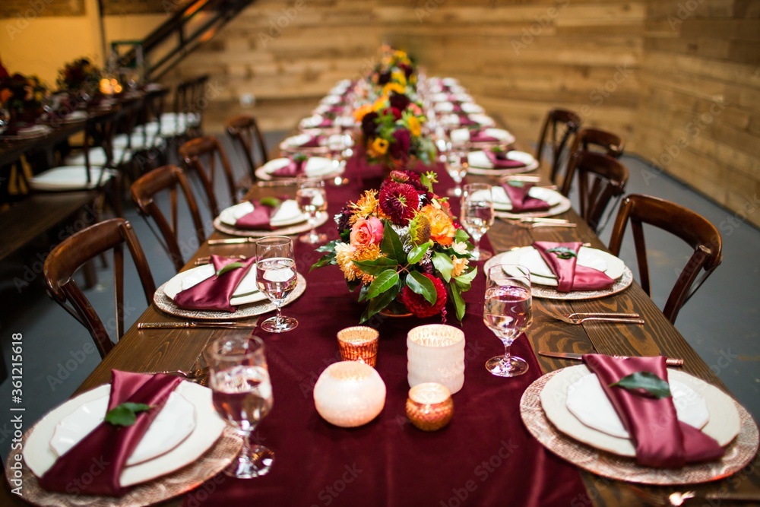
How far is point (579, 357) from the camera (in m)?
1.261
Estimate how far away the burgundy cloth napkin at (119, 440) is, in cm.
95.1
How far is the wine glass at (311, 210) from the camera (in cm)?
203.3
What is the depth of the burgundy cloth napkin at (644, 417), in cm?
95.6
